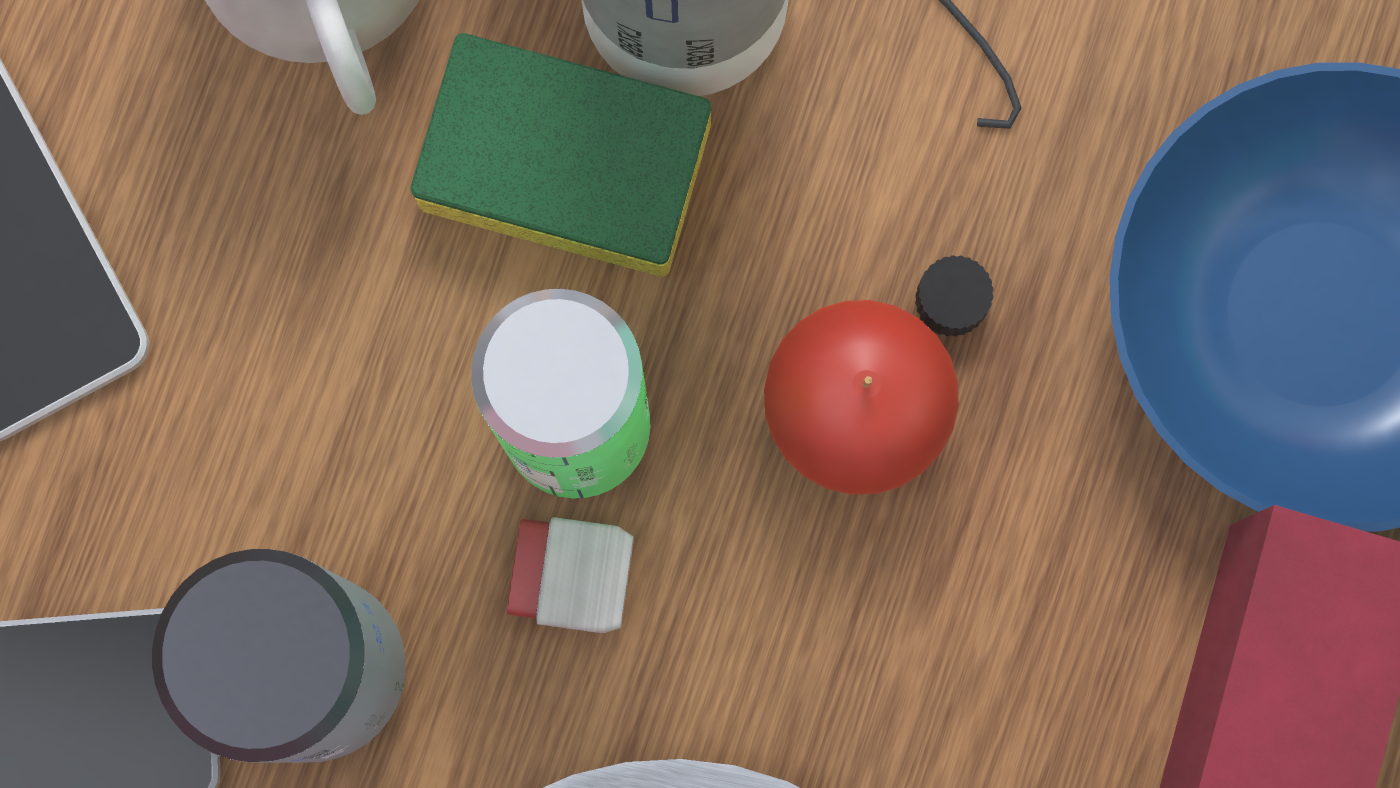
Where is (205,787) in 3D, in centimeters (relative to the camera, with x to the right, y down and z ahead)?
(-17.3, 13.8, 91.2)

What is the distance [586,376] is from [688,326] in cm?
14.3

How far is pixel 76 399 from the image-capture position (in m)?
0.94

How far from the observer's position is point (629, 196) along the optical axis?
91.9 cm

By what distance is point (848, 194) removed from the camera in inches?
37.39

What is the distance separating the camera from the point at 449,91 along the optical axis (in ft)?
3.03

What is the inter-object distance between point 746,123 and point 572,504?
0.503ft

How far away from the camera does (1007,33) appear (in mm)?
958

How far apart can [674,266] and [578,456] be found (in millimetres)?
154

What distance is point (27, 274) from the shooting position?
938 millimetres

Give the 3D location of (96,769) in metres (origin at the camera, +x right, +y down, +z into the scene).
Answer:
(-0.211, 0.131, 0.913)

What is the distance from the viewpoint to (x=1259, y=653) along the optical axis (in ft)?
2.80

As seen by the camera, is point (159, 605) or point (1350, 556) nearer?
point (1350, 556)

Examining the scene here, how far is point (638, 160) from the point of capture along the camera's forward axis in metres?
0.92

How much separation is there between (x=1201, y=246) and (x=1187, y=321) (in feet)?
0.09
